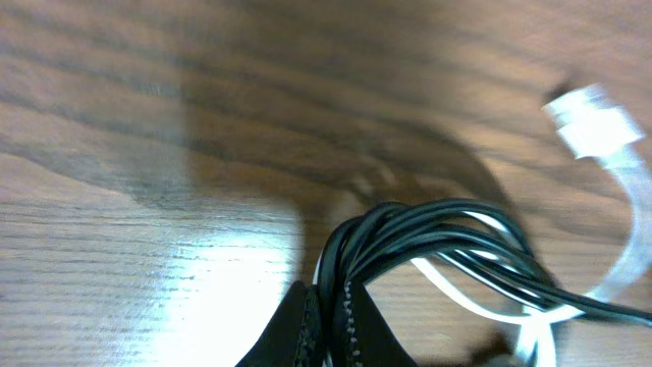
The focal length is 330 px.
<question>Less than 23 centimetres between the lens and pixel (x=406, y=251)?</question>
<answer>Yes.</answer>
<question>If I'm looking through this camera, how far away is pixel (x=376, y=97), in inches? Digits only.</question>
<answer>4.5</answer>
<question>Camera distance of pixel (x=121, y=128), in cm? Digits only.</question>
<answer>9.9</answer>
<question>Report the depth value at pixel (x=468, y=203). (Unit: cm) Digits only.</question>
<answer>12.6</answer>
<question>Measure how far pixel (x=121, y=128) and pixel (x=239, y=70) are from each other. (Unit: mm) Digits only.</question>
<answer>40</answer>
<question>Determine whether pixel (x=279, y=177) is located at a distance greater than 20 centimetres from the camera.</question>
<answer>No.</answer>
